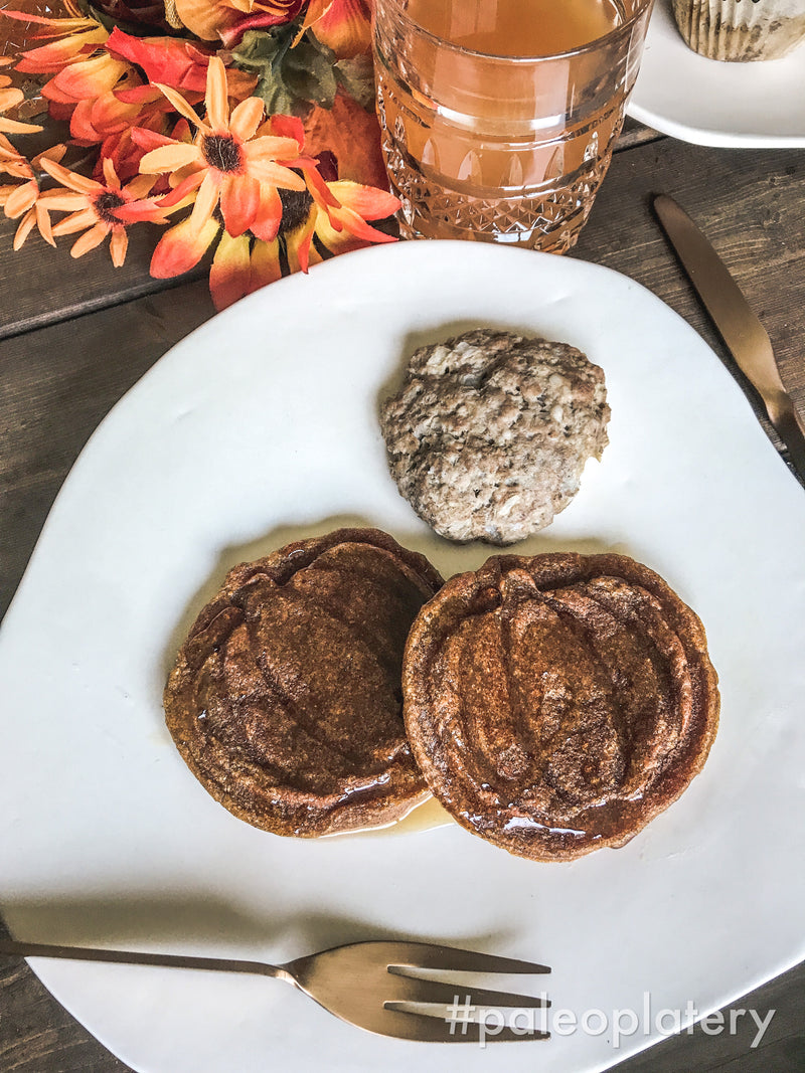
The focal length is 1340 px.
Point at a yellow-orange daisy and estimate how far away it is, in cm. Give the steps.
Pixel: (227, 161)
Endpoints: (167, 85), (273, 236)
Apparent size = sqrt((273 - 167)**2 + (236 - 85)**2) = 184 px
Actual size ~ 6.2 cm
Depth = focal length * actual size / apparent size = 1340 * 6.2 / 184 = 45.2 cm
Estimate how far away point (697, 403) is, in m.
0.490
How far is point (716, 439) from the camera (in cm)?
48.7
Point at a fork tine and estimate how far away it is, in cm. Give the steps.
Pixel: (459, 1030)
Endpoints: (389, 1015), (548, 1039)
Apparent size = sqrt((548 - 389)**2 + (1039 - 1015)**2) = 161 px
Actual size ~ 5.3 cm
Depth = focal length * actual size / apparent size = 1340 * 5.3 / 161 = 44.1 cm
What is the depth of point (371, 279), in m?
0.495
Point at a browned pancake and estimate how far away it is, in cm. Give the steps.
Pixel: (559, 700)
Endpoints: (405, 708), (716, 691)
Apparent size = sqrt((716 - 405)**2 + (708 - 691)**2) = 311 px
Actual size ~ 10.5 cm
Depth = focal length * actual size / apparent size = 1340 * 10.5 / 311 = 45.2 cm
